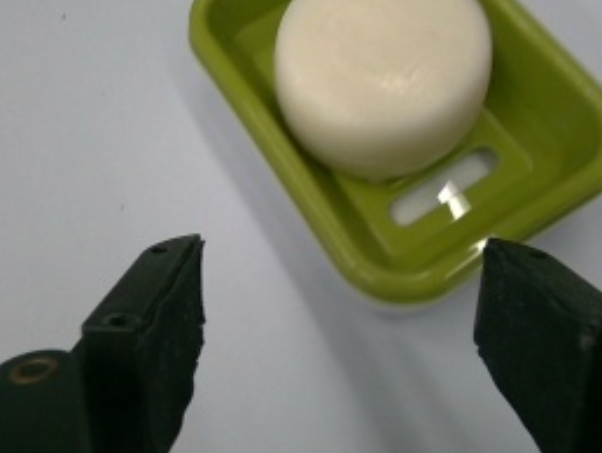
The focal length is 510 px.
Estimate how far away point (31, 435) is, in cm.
5.5
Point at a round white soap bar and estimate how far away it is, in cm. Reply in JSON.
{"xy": [383, 43], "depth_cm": 14.3}
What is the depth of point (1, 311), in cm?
18.4
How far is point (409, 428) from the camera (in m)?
0.157
